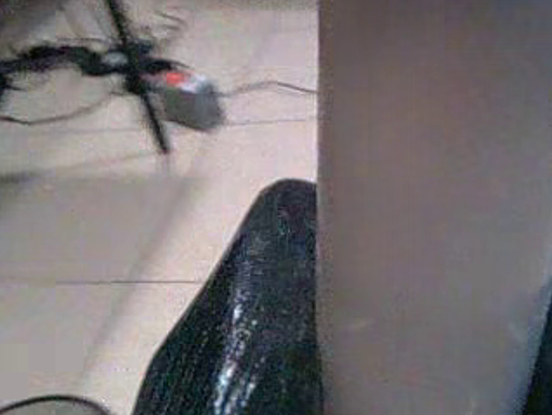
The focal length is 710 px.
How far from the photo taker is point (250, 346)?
0.059 m

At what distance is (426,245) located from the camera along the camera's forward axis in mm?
57

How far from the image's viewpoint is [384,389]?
6.5 cm

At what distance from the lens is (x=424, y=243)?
5.7cm

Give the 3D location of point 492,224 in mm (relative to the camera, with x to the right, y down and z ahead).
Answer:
(17, 1, 56)

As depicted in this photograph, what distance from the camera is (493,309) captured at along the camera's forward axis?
0.196 ft

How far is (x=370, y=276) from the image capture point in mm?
60

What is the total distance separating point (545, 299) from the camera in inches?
2.30

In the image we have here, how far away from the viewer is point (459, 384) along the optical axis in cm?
6.3

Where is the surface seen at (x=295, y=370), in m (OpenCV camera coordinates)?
(0.002, 0.013, 0.059)

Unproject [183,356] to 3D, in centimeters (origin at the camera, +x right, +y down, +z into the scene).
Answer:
(-0.8, 1.2, 6.2)

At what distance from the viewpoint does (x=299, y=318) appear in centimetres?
6.3
